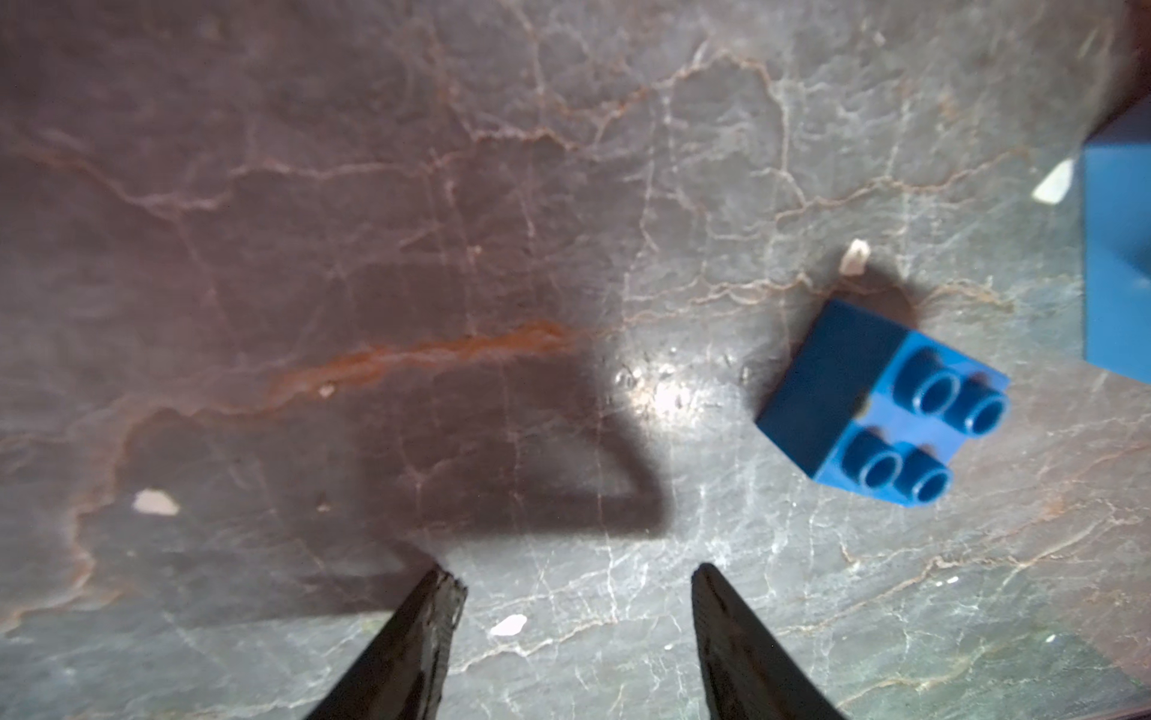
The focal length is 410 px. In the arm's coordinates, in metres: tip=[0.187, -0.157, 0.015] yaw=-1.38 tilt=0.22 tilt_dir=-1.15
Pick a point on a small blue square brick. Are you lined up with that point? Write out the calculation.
Small blue square brick: pixel (879, 406)
Where the gripper would land: (566, 562)
Gap right in the picture ≈ 0.056 m
Gap up in the picture ≈ 0.046 m
Picture right, in the arm's axes = (cos(yaw), sin(yaw)) = (cos(-1.38), sin(-1.38)) = (0.190, -0.982)
Picture up, in the arm's axes = (-sin(yaw), cos(yaw)) = (0.982, 0.190)
Move = gap right × picture right + gap up × picture up = 0.056 × (0.190, -0.982) + 0.046 × (0.982, 0.190) = (0.056, -0.046) m
Target = tip + move = (0.187, -0.157) + (0.056, -0.046) = (0.243, -0.203) m
Distance to move = √(0.056² + (-0.046)²) = 0.072 m
Lined up (within 0.02 m)? 0.072 ≥ 0.02, so no
